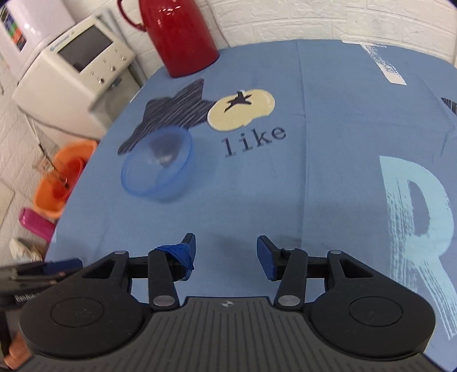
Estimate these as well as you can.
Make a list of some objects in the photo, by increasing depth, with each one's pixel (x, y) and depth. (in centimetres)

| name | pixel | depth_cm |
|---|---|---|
| blue translucent bowl | [160, 166] | 29.8 |
| red pitcher | [178, 29] | 37.0 |
| white machine with screen | [76, 87] | 38.9 |
| orange plastic bowl | [45, 203] | 56.7 |

